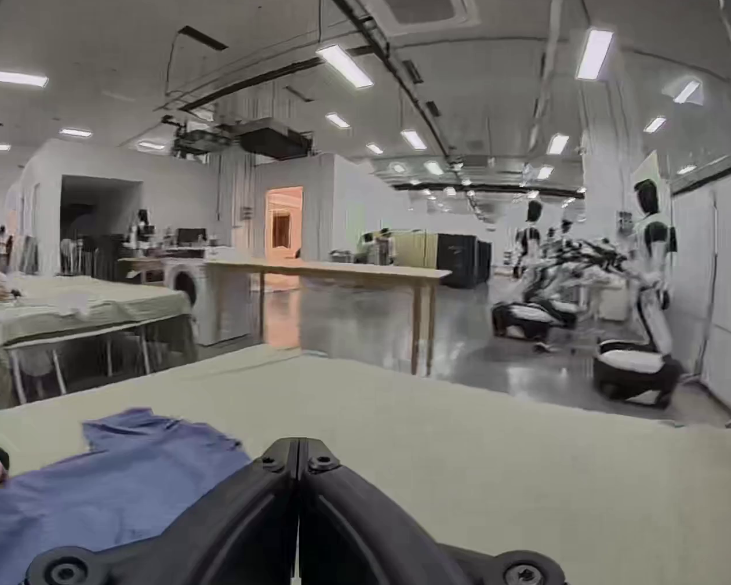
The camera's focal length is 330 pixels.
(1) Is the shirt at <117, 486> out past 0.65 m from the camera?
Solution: No
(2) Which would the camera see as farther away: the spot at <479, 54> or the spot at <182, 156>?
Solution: The spot at <182, 156>
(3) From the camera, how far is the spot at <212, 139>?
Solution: 6.65 m
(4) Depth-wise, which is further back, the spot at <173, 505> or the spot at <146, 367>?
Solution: The spot at <146, 367>
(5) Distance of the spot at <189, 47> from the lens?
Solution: 4.71 m
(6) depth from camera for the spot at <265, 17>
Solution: 4.37 m
